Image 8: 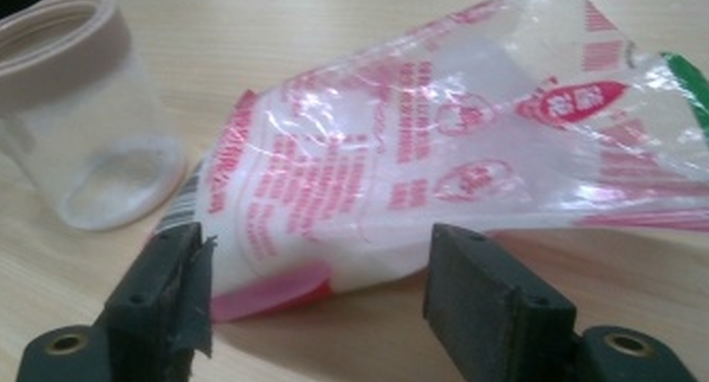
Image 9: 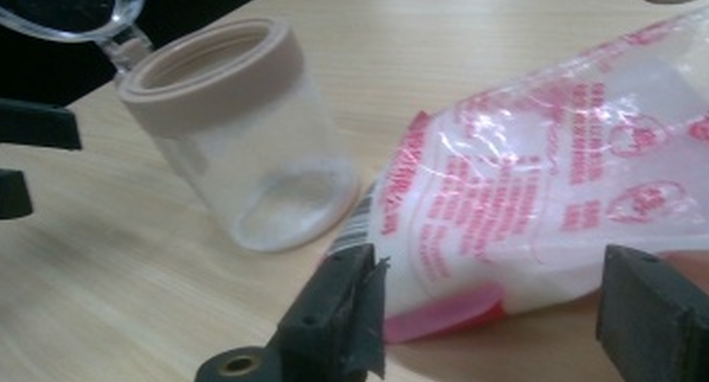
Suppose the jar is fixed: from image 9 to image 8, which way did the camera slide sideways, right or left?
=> Right
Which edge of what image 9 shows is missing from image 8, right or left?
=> Left
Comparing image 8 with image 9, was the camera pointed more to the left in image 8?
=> No
